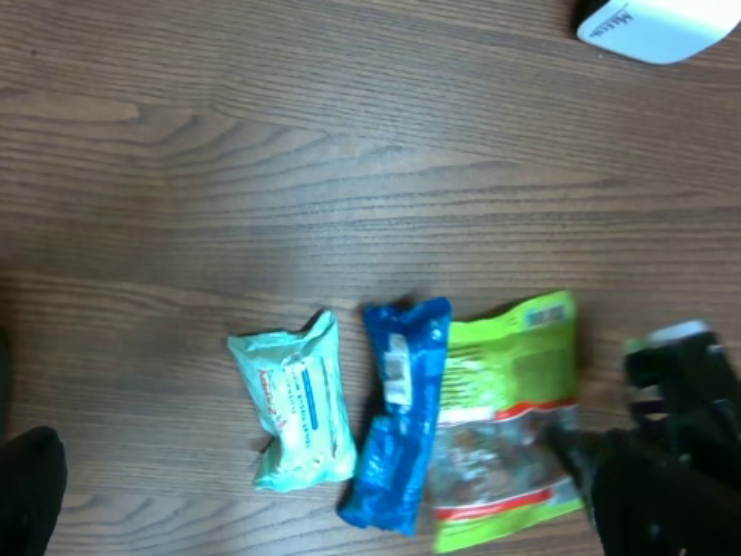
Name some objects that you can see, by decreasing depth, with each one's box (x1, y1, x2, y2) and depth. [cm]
- green snack bag: [429, 292, 582, 553]; 38.4 cm
- blue snack wrapper: [338, 298, 452, 534]; 34.0 cm
- light teal packet: [227, 310, 357, 491]; 33.9 cm

